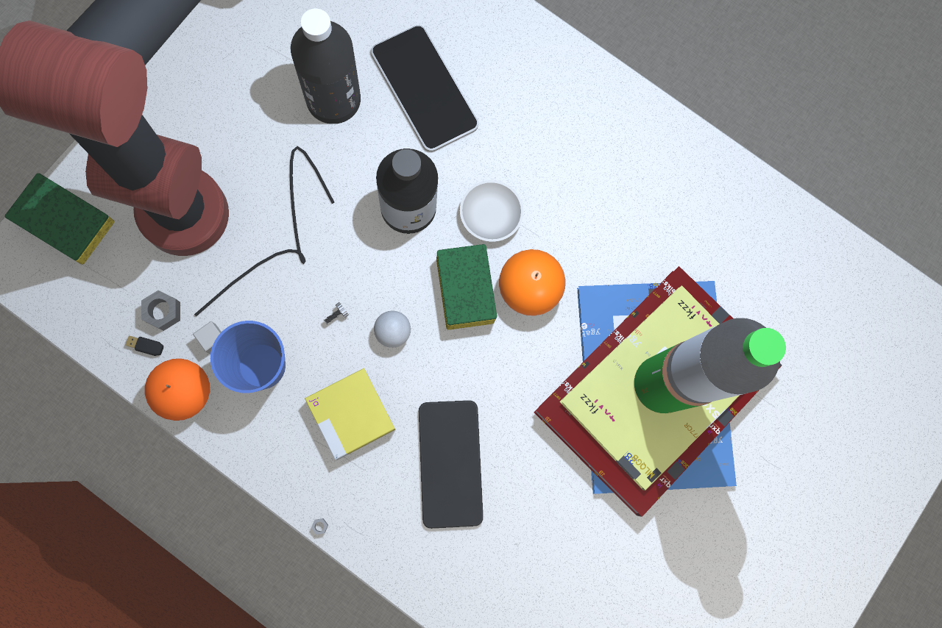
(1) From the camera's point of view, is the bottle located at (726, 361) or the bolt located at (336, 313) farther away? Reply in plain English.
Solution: The bolt, it's more distant.
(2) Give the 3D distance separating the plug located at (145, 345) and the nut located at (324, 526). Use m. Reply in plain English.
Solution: Straight line: 0.292 meters.
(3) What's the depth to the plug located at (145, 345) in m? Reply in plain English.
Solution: About 0.969 meters.
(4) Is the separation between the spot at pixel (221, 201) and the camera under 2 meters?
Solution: Yep
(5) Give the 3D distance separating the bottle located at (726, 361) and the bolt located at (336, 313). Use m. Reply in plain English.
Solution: Approximately 0.467 meters.
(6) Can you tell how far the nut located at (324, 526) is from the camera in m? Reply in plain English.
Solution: That's 0.946 meters.
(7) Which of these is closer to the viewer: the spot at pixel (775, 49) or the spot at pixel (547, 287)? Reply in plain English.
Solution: the spot at pixel (547, 287)
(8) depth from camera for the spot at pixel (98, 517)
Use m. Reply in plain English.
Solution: The depth is 1.699 meters.
